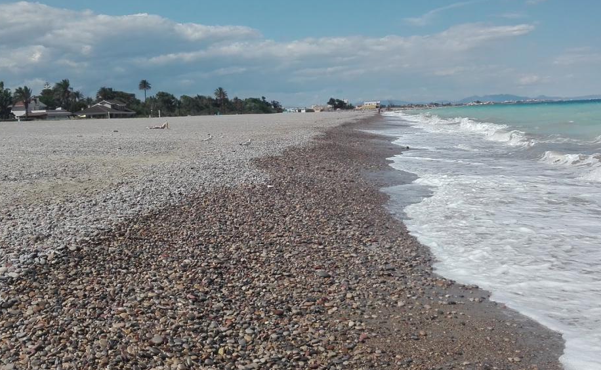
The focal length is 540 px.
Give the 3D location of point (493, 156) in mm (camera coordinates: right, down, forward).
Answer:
(7489, -1099, 20942)

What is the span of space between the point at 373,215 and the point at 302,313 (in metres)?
4.78

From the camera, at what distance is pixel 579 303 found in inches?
223

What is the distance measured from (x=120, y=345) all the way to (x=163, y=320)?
1.85ft

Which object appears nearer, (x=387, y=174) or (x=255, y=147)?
(x=387, y=174)

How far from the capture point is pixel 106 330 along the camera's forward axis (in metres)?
4.52

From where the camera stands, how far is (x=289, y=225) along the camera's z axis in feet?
28.0

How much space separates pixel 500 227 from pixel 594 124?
35.4 metres

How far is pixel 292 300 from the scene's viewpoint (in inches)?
214

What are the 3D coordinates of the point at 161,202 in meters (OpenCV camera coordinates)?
(-2.56, 0.32, 9.84)

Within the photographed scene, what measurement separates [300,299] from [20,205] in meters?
6.27

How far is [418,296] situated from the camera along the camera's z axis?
5.74m

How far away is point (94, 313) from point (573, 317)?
461 centimetres

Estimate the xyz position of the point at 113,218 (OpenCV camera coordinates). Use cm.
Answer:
(-292, 52, 834)

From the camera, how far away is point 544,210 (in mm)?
10194

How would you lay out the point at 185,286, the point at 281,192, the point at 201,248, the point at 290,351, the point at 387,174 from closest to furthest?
the point at 290,351, the point at 185,286, the point at 201,248, the point at 281,192, the point at 387,174

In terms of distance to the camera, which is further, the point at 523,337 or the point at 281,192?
the point at 281,192

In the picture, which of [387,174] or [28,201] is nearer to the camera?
[28,201]

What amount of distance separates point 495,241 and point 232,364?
525cm

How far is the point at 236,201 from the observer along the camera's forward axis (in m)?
10.3

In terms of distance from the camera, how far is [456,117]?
71182 mm

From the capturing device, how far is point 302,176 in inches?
548

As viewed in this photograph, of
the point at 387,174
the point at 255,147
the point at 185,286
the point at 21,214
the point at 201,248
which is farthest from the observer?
the point at 255,147
